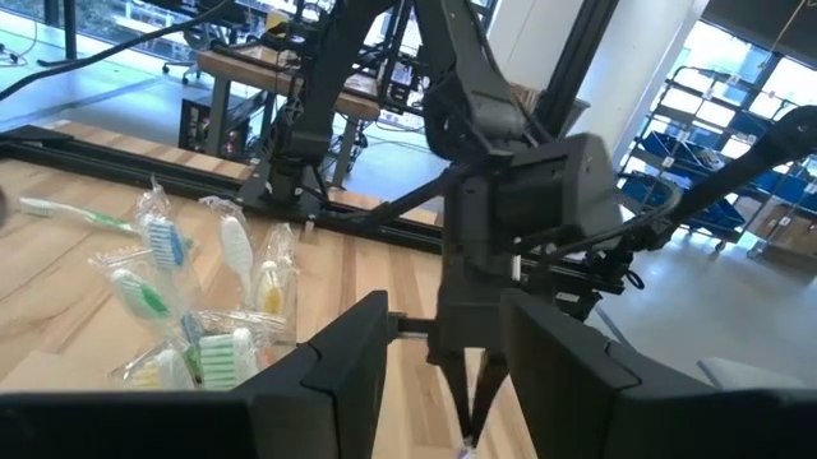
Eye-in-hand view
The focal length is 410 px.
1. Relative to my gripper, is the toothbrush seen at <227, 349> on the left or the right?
I'd say left.
